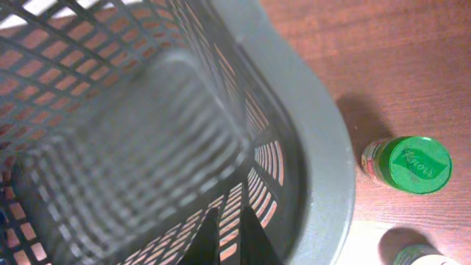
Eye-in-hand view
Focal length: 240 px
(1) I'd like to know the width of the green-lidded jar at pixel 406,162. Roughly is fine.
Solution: 62 millimeters.
